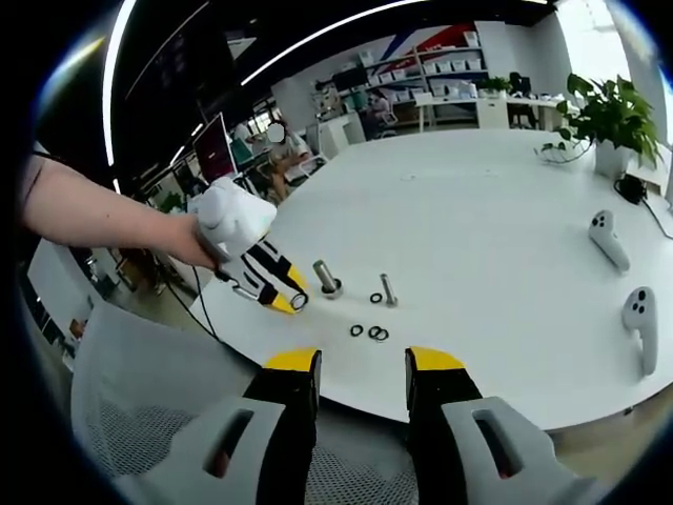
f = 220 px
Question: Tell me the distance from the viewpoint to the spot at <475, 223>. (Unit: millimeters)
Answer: 381 mm

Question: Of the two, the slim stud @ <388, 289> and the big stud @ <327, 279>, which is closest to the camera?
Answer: the slim stud

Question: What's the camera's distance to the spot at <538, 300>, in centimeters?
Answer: 22.4 cm

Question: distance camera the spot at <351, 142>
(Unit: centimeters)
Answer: 403.7 cm

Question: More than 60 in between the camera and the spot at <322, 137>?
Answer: yes

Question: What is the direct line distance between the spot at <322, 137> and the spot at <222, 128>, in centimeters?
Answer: 342.5 cm

